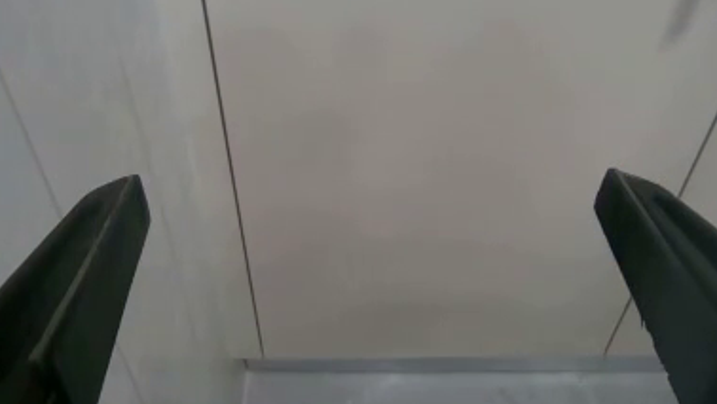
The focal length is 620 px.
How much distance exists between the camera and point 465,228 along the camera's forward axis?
552mm

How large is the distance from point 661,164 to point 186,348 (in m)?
0.41

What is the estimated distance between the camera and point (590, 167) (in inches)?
20.29

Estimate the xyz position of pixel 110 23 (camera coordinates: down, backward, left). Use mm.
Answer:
(-92, -312, 127)

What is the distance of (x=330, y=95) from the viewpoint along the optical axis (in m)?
0.45

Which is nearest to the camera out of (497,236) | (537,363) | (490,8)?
(490,8)

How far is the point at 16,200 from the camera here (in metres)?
0.22

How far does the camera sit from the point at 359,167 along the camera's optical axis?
0.50m

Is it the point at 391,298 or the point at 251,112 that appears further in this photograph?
the point at 391,298

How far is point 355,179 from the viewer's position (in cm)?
50.6

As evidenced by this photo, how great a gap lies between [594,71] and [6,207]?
39.4cm

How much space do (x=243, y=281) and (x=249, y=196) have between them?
0.351ft

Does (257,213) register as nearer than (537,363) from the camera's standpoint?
Yes

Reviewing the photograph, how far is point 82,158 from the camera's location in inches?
10.88

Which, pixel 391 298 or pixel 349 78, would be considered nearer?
pixel 349 78

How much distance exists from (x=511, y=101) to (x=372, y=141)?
10.7cm

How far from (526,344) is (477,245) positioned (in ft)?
0.58

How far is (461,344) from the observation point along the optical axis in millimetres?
669

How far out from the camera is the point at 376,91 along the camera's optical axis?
455 millimetres

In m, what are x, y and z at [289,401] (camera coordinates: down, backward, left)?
(0.250, -0.766, 0.088)

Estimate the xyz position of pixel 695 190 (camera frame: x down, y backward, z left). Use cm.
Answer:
(-1.0, -53.9, -28.7)

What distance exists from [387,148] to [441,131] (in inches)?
1.69

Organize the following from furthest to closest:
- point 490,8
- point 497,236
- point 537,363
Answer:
1. point 537,363
2. point 497,236
3. point 490,8
